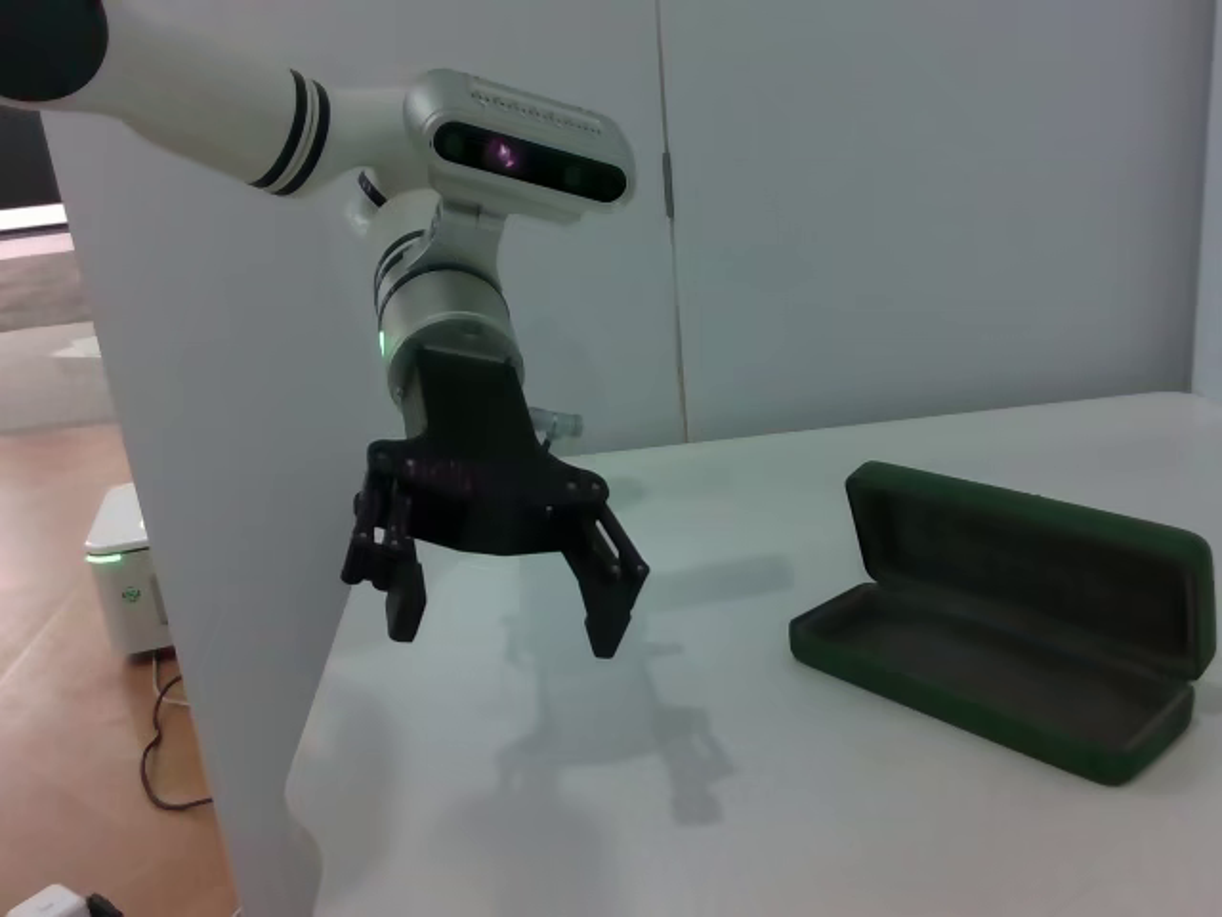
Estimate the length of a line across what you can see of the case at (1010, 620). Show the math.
Physical size: about 10.2 cm
Opposite edges: (968, 729), (1056, 501)
Size in the image = sqrt((1056 - 968)^2 + (729 - 501)^2) = 244 px
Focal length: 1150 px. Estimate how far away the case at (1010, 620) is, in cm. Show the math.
Depth = focal length * physical size / size in the image = 1150 * 10.2 / 244 = 48.1 cm
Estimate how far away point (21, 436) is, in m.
3.633
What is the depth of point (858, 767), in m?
0.464
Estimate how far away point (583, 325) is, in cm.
81.7
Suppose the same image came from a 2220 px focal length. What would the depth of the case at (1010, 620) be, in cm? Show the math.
Depth = focal length * physical size / size in the image = 2220 * 10.2 / 244 = 92.8 cm
